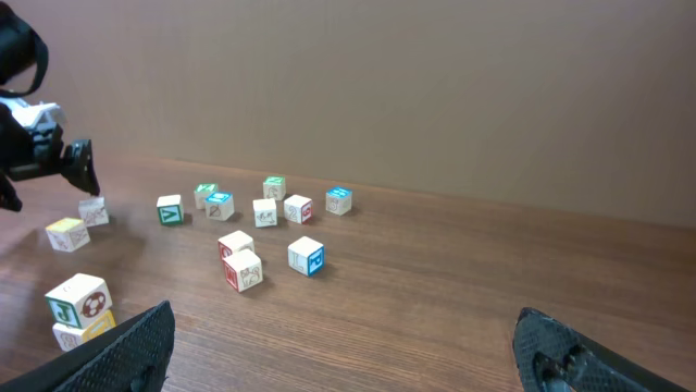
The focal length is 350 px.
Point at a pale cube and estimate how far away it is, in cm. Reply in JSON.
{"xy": [78, 299], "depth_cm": 27.7}
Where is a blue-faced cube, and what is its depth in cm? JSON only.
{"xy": [306, 249], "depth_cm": 39.9}
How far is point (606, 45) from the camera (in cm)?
47.4
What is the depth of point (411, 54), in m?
0.541
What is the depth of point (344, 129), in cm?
61.9
